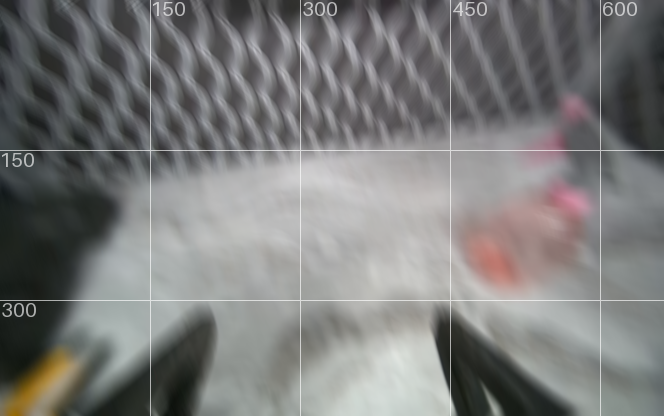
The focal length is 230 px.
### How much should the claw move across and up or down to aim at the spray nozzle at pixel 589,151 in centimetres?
23.0 right / 2.9 up

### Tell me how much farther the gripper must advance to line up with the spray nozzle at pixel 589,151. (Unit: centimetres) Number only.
13.5

